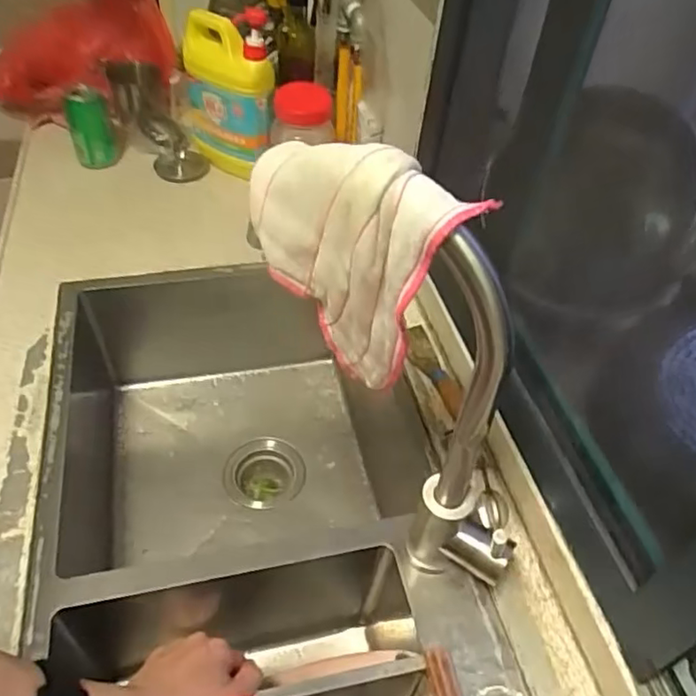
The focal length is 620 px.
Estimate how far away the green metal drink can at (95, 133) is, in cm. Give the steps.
Edge pixels: (79, 87), (104, 168)
Real span: about 13.3 cm
Apparent span = sqrt((104 - 79)^2 + (168 - 87)^2) = 85 px
Depth = focal length * real span / apparent span = 620 * 13.3 / 85 = 97.0 cm
